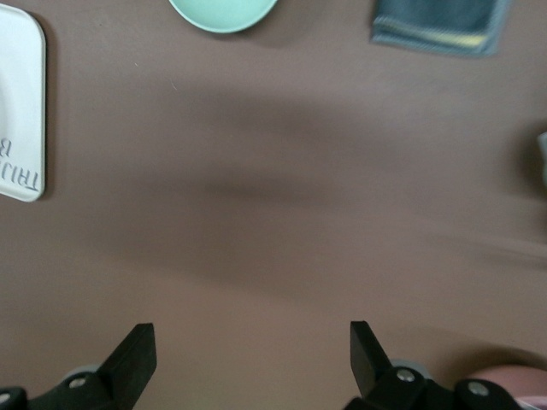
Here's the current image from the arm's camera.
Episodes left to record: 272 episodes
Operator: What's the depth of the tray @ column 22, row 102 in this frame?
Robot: It's roughly 18.2 inches from the lens.
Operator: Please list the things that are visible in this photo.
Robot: Visible are a white object with dark lettering, a mint green round item, a blue cloth with a yellow stripe, a pink object, a partly seen pale object at the right edge, and two black gripper fingers on a brownish surface.
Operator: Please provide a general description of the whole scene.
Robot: The photo looks down on a plain brownish surface whose centre is empty. Several items are only partly visible around the edges, including a white lettered object, a mint green round item, a folded blue cloth and a pink object. Two black gripper fingers extend into view from the bottom.
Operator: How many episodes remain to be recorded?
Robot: There are 272 episodes left to record.
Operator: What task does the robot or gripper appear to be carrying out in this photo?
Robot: No specific task is evident, as the gripper is open above a surface and holds nothing.
